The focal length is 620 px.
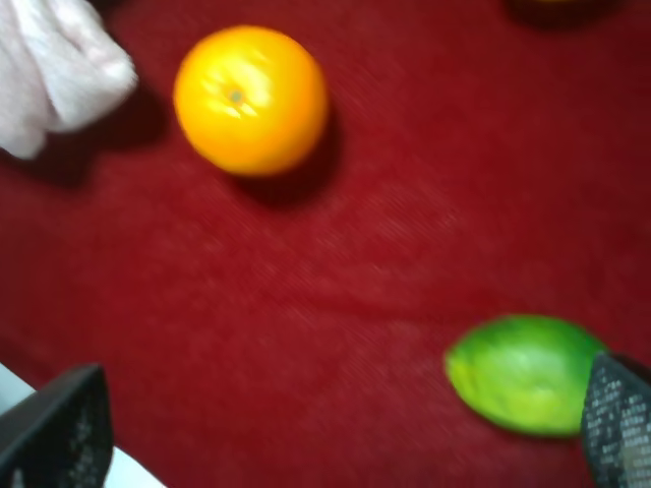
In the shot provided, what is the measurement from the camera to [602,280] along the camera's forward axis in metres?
0.355

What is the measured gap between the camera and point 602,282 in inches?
14.00

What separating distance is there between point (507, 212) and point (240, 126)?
16.0cm

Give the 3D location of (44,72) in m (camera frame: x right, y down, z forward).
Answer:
(-0.141, -0.086, 0.311)

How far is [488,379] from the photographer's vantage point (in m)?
0.317

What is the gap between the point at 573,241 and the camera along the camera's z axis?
0.355 metres

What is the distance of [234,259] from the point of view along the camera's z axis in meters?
0.374

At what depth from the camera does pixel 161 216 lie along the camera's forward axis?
0.376m

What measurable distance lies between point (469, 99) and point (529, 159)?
0.157 feet

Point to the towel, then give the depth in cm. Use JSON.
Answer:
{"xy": [51, 61], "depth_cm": 30.7}

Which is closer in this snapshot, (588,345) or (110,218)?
(588,345)

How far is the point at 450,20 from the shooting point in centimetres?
34.8

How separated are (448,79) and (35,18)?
21.6 cm

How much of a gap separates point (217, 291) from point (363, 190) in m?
0.108

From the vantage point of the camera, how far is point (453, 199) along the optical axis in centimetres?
35.8

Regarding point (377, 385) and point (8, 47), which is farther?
point (377, 385)

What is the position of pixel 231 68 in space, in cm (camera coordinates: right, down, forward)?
(-4.6, -8.4, 29.7)
